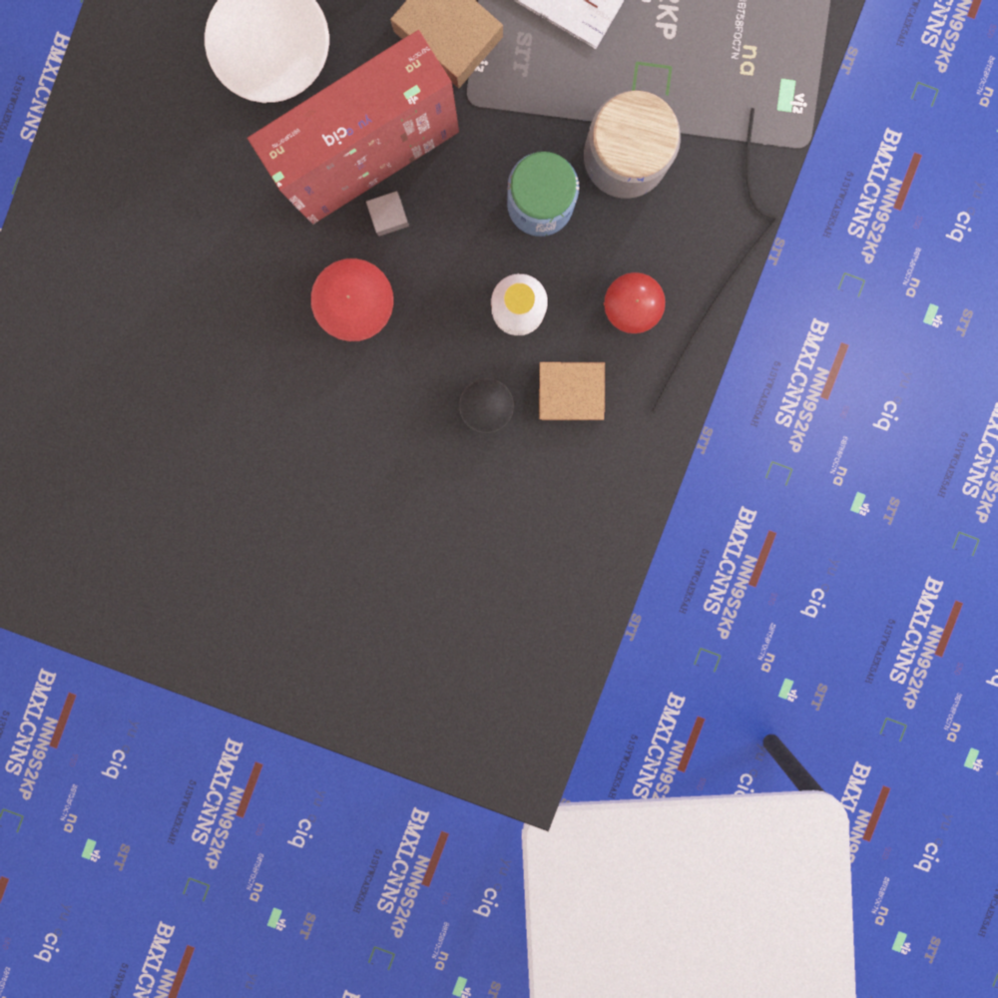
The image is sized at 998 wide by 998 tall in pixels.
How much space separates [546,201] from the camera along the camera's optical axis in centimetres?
160.7

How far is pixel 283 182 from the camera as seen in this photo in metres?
1.486

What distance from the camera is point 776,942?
2248mm

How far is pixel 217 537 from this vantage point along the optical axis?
1764mm

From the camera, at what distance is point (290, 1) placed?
5.660 feet

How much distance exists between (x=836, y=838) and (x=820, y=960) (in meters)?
0.167

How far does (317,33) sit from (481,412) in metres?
0.429

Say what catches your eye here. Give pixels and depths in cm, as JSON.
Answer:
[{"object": "bottle", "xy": [519, 304], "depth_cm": 159.3}]

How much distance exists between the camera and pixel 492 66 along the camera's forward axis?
1.737 m

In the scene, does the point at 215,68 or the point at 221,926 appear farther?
the point at 221,926

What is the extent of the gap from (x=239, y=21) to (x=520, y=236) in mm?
366

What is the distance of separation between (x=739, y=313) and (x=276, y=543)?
0.544m

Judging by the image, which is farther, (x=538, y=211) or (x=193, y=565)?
(x=193, y=565)

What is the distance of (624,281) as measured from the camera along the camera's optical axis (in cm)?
170.2

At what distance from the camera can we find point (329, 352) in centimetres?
175.4

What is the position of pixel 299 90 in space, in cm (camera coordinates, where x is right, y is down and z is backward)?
(-20.5, -42.0, -171.4)

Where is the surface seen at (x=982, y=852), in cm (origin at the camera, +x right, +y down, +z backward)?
(78.5, 57.4, -270.6)

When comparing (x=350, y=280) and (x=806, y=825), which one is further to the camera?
(x=806, y=825)
